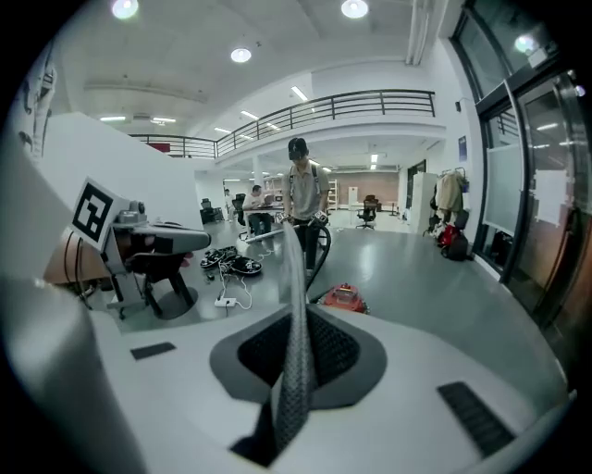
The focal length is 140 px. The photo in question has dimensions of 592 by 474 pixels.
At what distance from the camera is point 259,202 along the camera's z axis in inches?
119.76

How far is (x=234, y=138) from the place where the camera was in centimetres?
454.6

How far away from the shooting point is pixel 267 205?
305.1 centimetres

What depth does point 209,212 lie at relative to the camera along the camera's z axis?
229.44 inches

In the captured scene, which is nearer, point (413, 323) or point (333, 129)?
point (413, 323)

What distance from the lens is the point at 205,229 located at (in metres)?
4.710

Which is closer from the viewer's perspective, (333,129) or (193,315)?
(193,315)

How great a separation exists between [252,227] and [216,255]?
1.328m

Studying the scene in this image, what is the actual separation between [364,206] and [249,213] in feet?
11.108

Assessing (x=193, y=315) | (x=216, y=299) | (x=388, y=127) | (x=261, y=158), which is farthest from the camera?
(x=261, y=158)

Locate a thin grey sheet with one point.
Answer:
(299,279)

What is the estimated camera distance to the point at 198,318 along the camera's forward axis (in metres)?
1.026

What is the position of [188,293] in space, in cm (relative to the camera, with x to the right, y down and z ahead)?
(-123.5, 63.5, 119.5)

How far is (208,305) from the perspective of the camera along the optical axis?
121.3cm

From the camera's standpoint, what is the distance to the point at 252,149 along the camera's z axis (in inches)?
166.64

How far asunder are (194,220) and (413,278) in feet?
17.291

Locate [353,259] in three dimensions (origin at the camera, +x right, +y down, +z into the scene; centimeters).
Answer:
(79.7, 36.9, 203.3)

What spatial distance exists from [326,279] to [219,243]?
277.7 centimetres
